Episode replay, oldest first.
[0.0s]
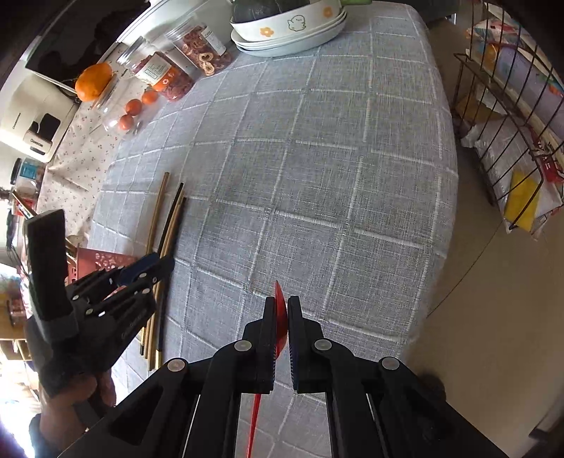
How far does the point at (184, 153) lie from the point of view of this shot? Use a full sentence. The z-distance from the camera to the point at (184, 153) is 0.245 m.
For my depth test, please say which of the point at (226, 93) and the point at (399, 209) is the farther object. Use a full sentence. Of the two, the point at (226, 93) and the point at (399, 209), the farther is the point at (226, 93).
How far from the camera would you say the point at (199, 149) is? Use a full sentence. Along the camera's viewing axis, the point at (199, 149) is 0.235 m out.
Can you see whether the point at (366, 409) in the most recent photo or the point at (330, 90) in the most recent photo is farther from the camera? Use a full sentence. Between the point at (366, 409) in the most recent photo and the point at (330, 90) in the most recent photo, the greater distance from the camera belongs to the point at (330, 90) in the most recent photo.
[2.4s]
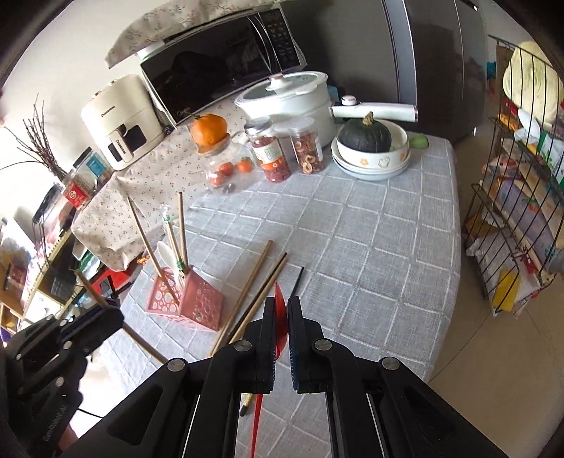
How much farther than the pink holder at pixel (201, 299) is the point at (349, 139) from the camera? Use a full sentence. Seen from the camera, the point at (349, 139) lies further off than the pink holder at pixel (201, 299) by about 0.057 m.
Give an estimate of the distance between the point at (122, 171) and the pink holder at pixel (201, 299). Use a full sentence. The estimated distance from the pink holder at pixel (201, 299) to the point at (122, 171) is 0.592 m.
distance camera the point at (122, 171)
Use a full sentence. The image puts the point at (122, 171) at a depth of 0.547 m.
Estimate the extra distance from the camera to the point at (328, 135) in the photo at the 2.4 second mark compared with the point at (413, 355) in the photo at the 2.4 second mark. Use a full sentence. Behind the point at (413, 355) in the photo at the 2.4 second mark, at a greater camera distance, sits the point at (328, 135) in the photo at the 2.4 second mark, by 0.254 m.
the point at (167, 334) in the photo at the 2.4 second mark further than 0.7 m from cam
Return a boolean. false
